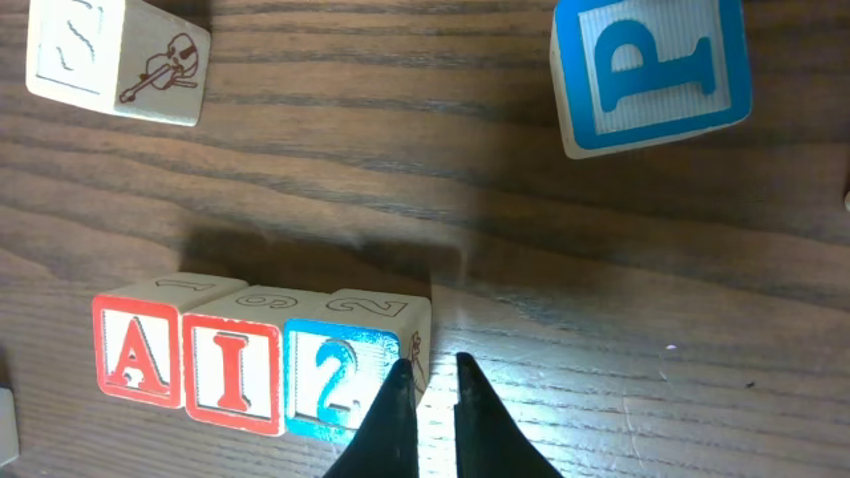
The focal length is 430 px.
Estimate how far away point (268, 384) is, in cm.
10.5
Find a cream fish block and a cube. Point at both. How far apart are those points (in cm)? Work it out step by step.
Cream fish block: pixel (364, 331), depth ≈ 9.7 cm
Cube: pixel (137, 312), depth ≈ 11.3 cm
Gap across the image ≈ 6.3 cm
Depth gap = 11.3 - 9.7 = 1.6 cm
Total distance = sqrt(gap across the image^2 + depth gap^2) = sqrt(6.3^2 + 1.6^2) = 6.5 cm
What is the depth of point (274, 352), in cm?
10.4
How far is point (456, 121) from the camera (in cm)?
11.6
